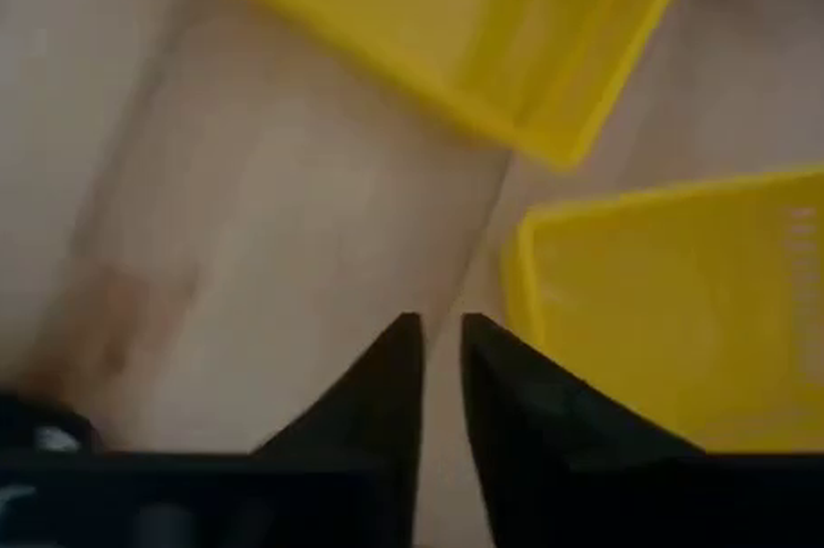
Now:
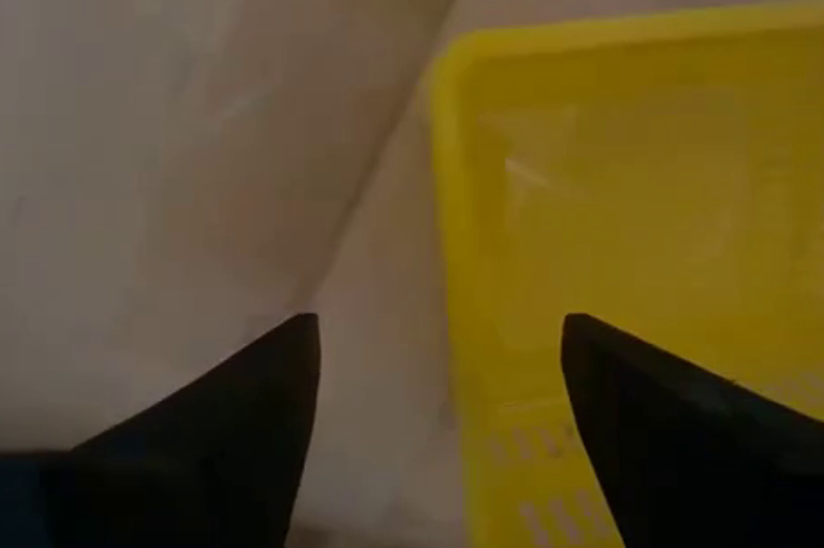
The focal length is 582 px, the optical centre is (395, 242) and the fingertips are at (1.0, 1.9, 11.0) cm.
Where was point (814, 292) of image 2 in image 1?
[769, 359]
